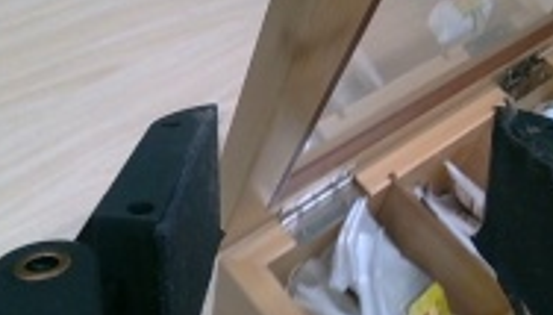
Question: Between point (x=192, y=239) and point (x=398, y=281), how much farther out is the latter? Measure in centimeters. Leave out the unit.
Answer: 16.1

Question: Camera-to-point (x=436, y=145) range? Measure in centimeters. Leave out the unit.
Answer: 27.6

Question: Measure the straight-line distance from point (x=142, y=13) to point (x=192, y=239). Measure in centimeters. Leave out the unit.
Answer: 35.2

Question: Length of the straight line joining point (x=536, y=98) and point (x=445, y=86)? Measure in centimeters. Leave out the unit.
Answer: 6.6

Question: Camera-to-point (x=445, y=86) range? Measure in centimeters. Leave out the unit.
Answer: 28.3

Question: I want to know how far point (x=536, y=98) is from the camera. Measure in centimeters. Leave out the unit.
Answer: 31.8

Question: camera to point (x=225, y=36) distance pls
Measure in centimeters. Leave out the unit.
Answer: 40.9

